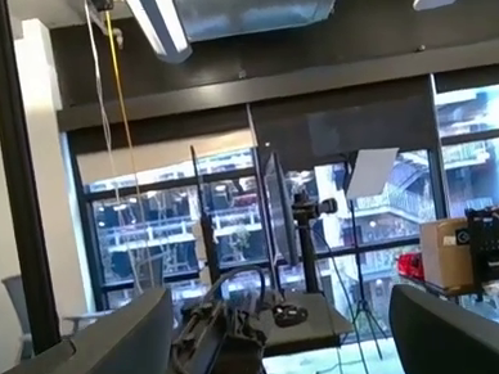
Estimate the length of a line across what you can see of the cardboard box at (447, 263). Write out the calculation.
True size ≈ 41.3 cm
Endpoints: (442, 220), (452, 294)
Size in pixels = sqrt((452 - 442)^2 + (294 - 220)^2) = 75 px
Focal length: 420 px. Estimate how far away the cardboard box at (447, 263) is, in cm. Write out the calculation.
Distance = focal length * true size / size in pixels = 420 * 41.3 / 75 = 231.3 cm
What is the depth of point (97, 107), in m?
3.562
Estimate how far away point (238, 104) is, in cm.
355.6
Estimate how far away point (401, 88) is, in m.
3.479
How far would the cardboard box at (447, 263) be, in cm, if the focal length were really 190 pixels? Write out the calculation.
Distance = focal length * true size / size in pixels = 190 * 41.3 / 75 = 104.6 cm
